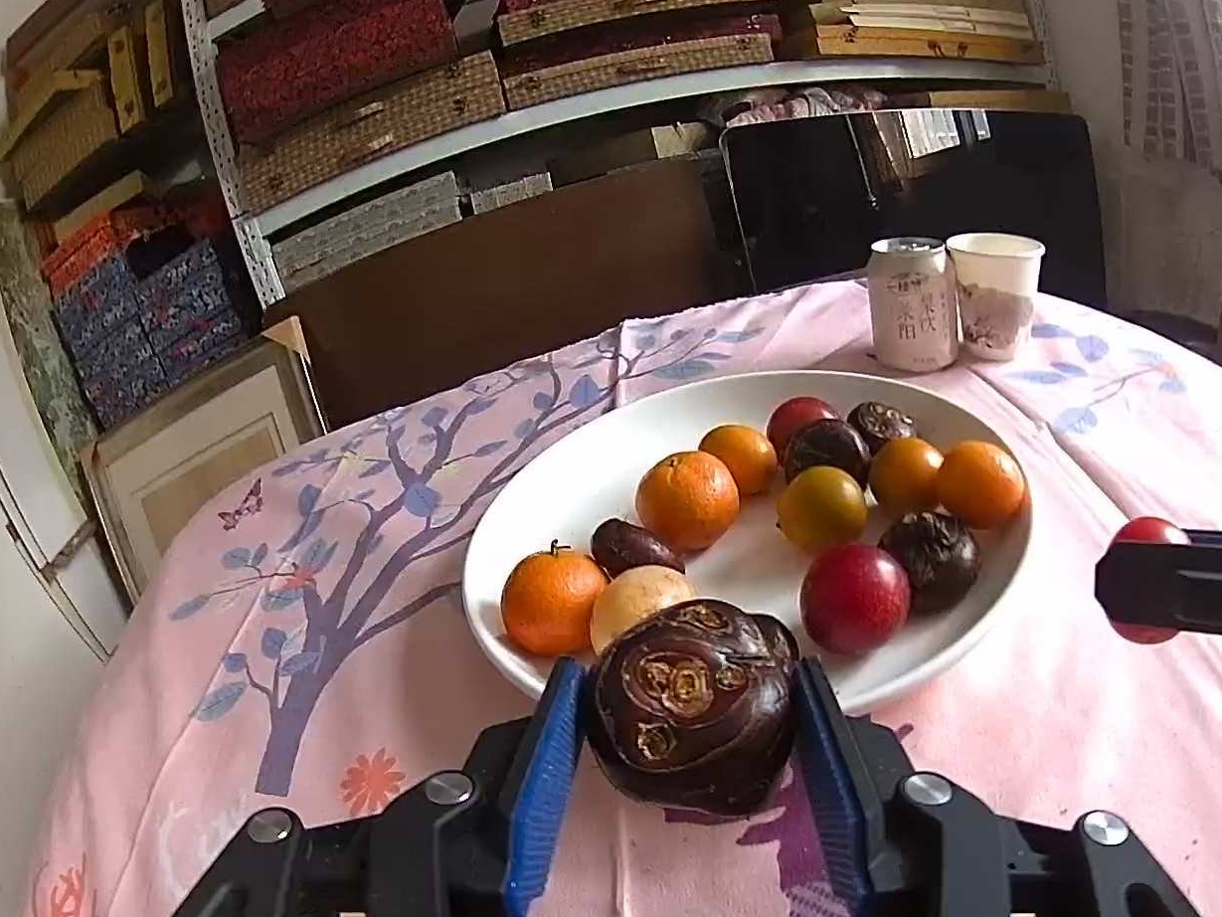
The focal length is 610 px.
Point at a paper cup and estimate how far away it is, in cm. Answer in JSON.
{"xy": [994, 266], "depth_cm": 35.0}
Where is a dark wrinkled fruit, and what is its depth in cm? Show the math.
Pixel: (685, 714)
Edge pixels: (590, 687), (788, 718)
Size in pixels = √((788 - 590)² + (718 - 687)²) = 200 px
True size ≈ 3.7 cm
Depth = focal length × true size / size in pixels = 610 × 3.7 / 200 = 11.3 cm
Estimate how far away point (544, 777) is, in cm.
8.6
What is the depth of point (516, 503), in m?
0.308
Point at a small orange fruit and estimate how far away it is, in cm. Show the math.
Pixel: (685, 499)
Edge pixels: (655, 465), (722, 533)
Size in pixels = √((722 - 655)² + (533 - 465)²) = 95 px
True size ≈ 4.2 cm
Depth = focal length × true size / size in pixels = 610 × 4.2 / 95 = 27.0 cm
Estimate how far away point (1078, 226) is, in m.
1.123
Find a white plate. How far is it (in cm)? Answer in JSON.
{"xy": [581, 481], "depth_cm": 33.5}
